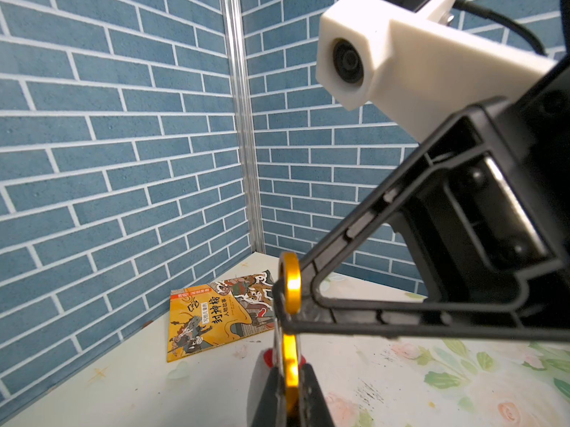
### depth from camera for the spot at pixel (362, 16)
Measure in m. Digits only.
0.097

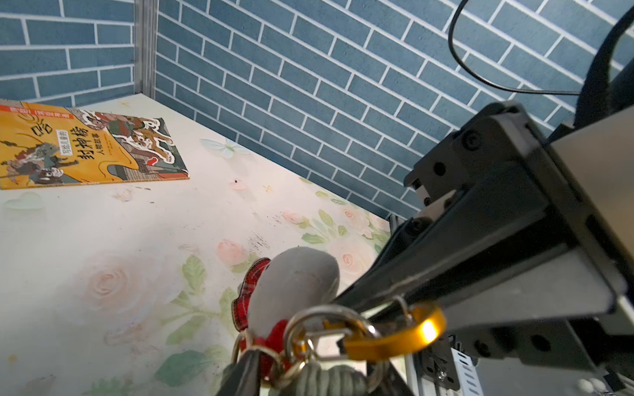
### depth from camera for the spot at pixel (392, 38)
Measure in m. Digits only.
0.529

